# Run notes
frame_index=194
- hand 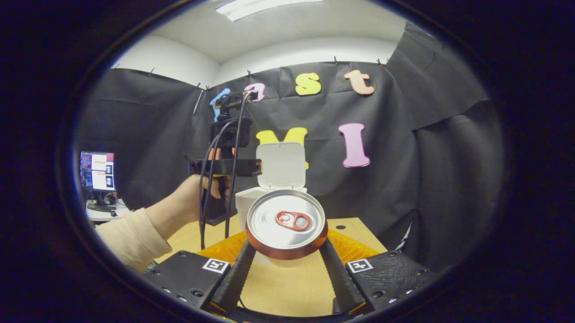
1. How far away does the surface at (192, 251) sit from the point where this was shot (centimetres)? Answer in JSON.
{"result_cm": 37.9}
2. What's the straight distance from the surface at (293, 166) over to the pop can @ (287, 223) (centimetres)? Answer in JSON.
{"result_cm": 44.0}
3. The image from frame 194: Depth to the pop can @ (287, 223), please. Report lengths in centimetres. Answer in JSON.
{"result_cm": 10.0}
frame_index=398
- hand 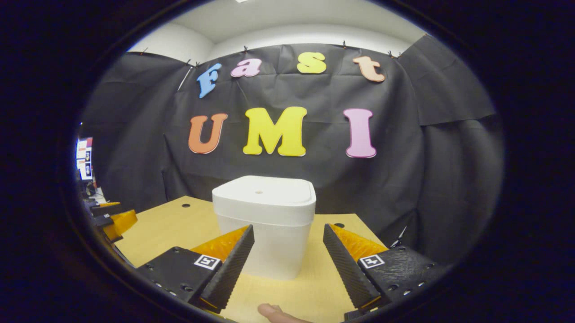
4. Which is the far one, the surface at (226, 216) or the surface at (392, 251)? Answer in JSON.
{"result": "surface at (226, 216)"}
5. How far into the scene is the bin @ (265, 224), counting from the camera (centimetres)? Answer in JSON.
{"result_cm": 22.3}
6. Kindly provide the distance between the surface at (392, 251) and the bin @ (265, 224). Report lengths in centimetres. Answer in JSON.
{"result_cm": 20.1}
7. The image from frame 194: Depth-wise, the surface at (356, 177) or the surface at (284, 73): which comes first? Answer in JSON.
{"result": "surface at (356, 177)"}
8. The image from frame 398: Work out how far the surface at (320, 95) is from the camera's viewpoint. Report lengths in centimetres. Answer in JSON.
{"result_cm": 72.1}
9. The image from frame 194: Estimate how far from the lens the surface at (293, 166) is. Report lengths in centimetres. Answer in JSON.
{"result_cm": 53.7}
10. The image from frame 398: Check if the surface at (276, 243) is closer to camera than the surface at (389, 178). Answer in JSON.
{"result": true}
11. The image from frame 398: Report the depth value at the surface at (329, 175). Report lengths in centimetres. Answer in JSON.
{"result_cm": 73.3}
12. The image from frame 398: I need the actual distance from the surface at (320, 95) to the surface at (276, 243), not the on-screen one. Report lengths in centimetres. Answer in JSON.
{"result_cm": 82.0}
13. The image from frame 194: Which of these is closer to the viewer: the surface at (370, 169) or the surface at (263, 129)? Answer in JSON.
{"result": "surface at (370, 169)"}
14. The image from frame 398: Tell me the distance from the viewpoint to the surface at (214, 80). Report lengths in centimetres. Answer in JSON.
{"result_cm": 78.7}
